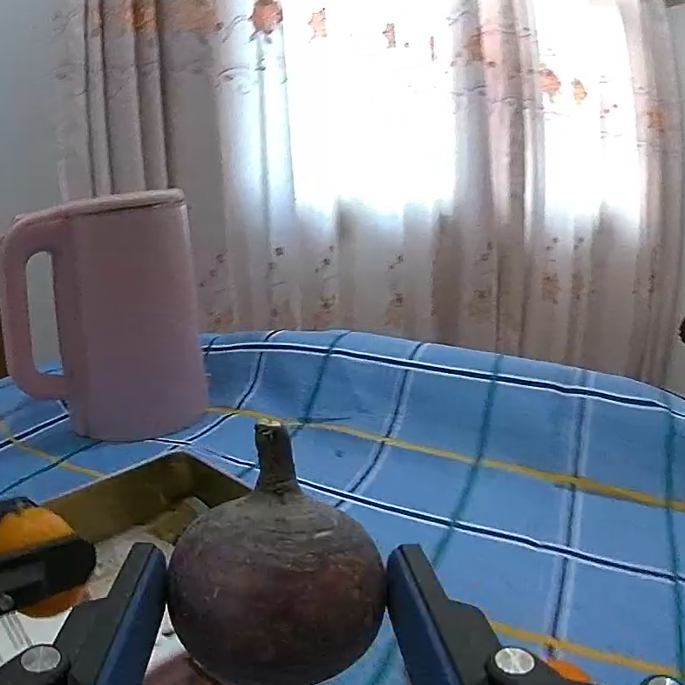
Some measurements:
Input: If the camera may only move in a straight line, which of the pink jug or the beetroot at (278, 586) is the shorter trip to bump?
Output: The beetroot
Input: Viewed upside down, would the pink jug look lower in the photo than the beetroot?
Output: Yes
Input: Suppose I flip the picture like a mirror. Where does the beetroot land relative to the pink jug: right or left?
Output: Left
Input: If the two objects were actually the same size, which would look smaller in the image, the pink jug or the beetroot?
Output: The pink jug
Input: If someone looks at a mirrored copy of this photo, which side, right or left, should they search for the pink jug?
Output: Right
Input: After applying np.flipud to the image, which would appear lower, the beetroot or the pink jug?
Output: The pink jug
